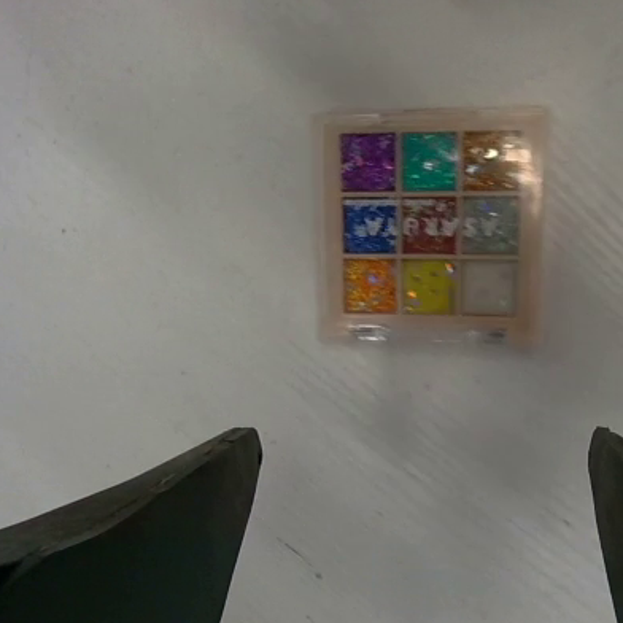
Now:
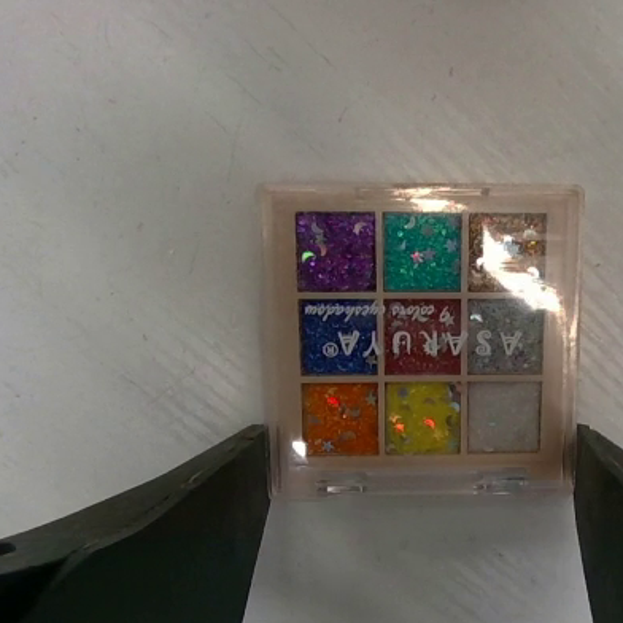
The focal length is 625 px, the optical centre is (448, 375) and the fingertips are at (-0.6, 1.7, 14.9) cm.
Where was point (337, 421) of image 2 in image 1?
[367, 288]
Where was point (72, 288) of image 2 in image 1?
[197, 204]
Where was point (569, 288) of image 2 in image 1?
[537, 187]
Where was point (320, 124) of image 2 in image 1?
[357, 74]
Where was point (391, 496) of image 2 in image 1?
[407, 346]
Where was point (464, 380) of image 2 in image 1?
[459, 258]
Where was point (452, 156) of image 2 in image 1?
[450, 88]
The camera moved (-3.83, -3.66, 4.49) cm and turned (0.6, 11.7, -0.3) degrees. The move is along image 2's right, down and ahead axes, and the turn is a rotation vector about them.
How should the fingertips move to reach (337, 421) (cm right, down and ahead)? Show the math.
Same point in image 1: (367, 288)
Lens distortion: small
With the camera's turn undone = (367, 288) rotated by (-0.6, -11.7, 0.3) degrees = (232, 290)
Shift in y = 290 - 421 = -131 px
Pixels from centre = 290 - 375 = -85 px
Depth = (focal length × move down - pixels from centre × move ahead) / shift = (625 × (-3.66) - (-85) × 4.49) / (-131) = (-2287.5 - (-381.65)) / (-131) = -1905.85 / (-131) = 14.5 cm
Right of the camera = (x - centre x) × depth / focal length = (337 - 448) × 14.5 / 625 = -2.6 cm
Down from the camera = (y - centre y) × depth / focal length = (421 - 375) × 14.5 / 625 = 1.1 cm
From the fingertips = (right, down, depth) - fingertips = (-2.6, 1.1, 14.5) - (-0.6, 1.7, 14.9) = (-2.0, -0.6, -0.4) cm
Between the fingers? yes
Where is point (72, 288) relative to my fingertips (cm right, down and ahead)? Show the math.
Same point in image 1: (197, 204)
Lens distortion: small
With the camera's turn undone = (197, 204) rotated by (-0.6, -11.7, 0.3) degrees = (35, 190)
Shift in y = 190 - 288 = -98 px
Pixels from centre = 190 - 375 = -185 px
Depth = (focal length × move down - pixels from centre × move ahead) / shift = (625 × (-3.66) - (-185) × 4.49) / (-98) = (-2287.5 - (-830.65)) / (-98) = -1456.85 / (-98) = 14.9 cm
Right of the camera = (x - centre x) × depth / focal length = (72 - 448) × 14.9 / 625 = -9.0 cm
Down from the camera = (y - centre y) × depth / focal length = (288 - 375) × 14.9 / 625 = -2.1 cm
From the fingertips = (right, down, depth) - fingertips = (-9.0, -2.1, 14.9) - (-0.6, 1.7, 14.9) = (-8.4, -3.8, 0.0) cm
Between the fingers? no
